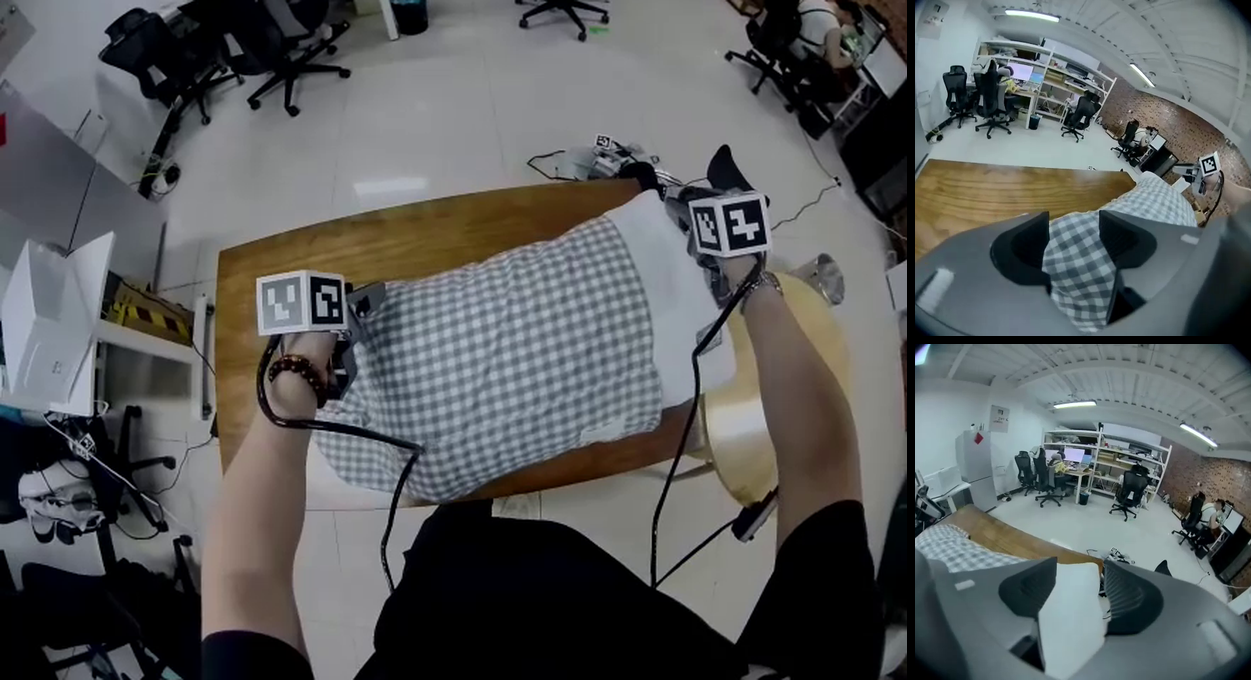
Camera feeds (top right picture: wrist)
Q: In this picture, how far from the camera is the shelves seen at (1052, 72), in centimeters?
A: 169.9 cm
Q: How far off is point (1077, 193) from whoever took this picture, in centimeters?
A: 35.0 cm
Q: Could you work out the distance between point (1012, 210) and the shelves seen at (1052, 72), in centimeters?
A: 283.7 cm
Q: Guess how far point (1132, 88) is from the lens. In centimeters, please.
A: 333.8 cm
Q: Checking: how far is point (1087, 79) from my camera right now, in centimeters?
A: 211.5 cm
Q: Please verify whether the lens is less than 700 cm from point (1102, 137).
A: yes
